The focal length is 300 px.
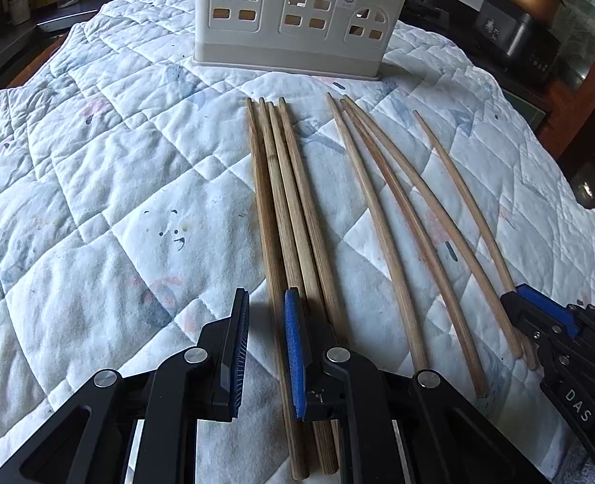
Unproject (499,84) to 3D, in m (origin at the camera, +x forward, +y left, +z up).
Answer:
(0.631, -0.612, 0.443)

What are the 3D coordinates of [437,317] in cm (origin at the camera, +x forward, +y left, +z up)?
(14.8, -7.8, -4.2)

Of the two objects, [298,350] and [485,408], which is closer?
[298,350]

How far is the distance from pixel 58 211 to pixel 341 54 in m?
0.268

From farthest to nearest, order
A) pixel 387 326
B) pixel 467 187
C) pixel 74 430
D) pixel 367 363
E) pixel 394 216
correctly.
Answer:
pixel 467 187 > pixel 394 216 > pixel 387 326 > pixel 367 363 > pixel 74 430

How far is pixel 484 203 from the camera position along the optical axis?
21.0 cm

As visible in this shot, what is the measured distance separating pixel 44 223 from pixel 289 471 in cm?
17.9

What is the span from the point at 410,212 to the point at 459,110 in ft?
0.715

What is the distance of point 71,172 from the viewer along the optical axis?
5.71 inches

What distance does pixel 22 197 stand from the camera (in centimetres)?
12.7

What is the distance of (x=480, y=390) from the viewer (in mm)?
125

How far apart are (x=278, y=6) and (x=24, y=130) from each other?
240 millimetres

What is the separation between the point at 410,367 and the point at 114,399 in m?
0.126

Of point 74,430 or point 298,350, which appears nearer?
point 74,430

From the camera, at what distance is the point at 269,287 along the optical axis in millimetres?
137

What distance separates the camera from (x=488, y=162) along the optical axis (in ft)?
0.811

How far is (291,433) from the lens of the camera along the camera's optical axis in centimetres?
10.3

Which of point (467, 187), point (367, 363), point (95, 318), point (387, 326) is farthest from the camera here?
point (467, 187)

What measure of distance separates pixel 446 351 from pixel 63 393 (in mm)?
188

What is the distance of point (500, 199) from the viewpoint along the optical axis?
0.220 meters

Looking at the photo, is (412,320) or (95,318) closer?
(95,318)

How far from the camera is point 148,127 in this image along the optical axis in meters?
0.175

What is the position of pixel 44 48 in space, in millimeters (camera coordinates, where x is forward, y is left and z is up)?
(390, 589, 453)
